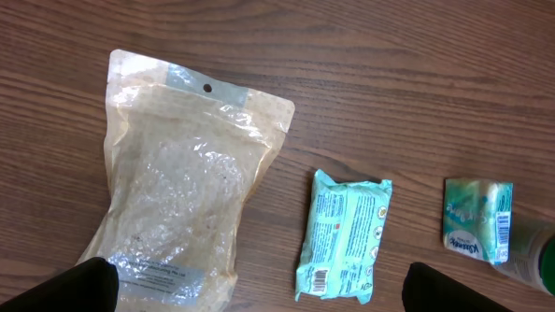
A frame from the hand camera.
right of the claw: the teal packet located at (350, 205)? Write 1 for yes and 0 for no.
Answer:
1
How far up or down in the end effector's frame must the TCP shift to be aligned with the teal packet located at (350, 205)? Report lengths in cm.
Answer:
8 cm down
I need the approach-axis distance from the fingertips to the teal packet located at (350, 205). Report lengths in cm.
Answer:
roughly 17 cm
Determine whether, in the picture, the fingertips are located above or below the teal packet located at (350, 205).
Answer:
below
